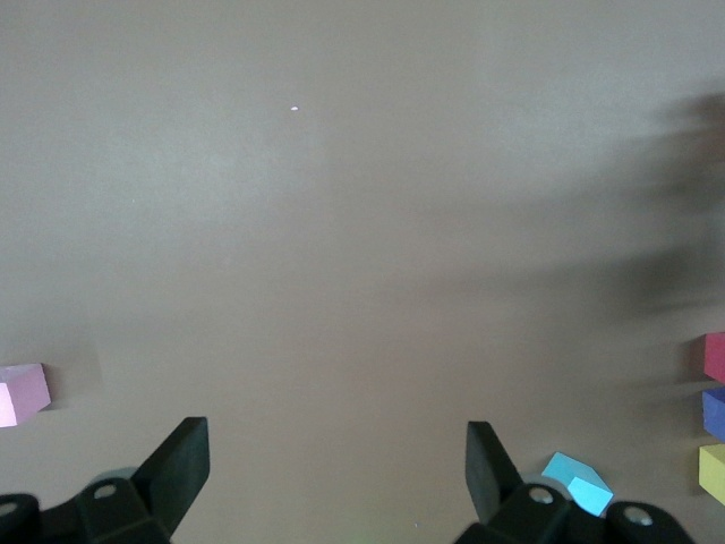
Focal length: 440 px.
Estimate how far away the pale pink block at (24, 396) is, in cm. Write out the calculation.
Actual size: about 7.0 cm
Endpoints: (24, 365), (24, 419)
Size in pixels = 419 - 365 = 54 px
Depth = focal length * actual size / size in pixels = 440 * 7.0 / 54 = 57.0 cm
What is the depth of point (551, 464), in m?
0.63
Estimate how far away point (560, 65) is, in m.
0.53
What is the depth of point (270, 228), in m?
0.56
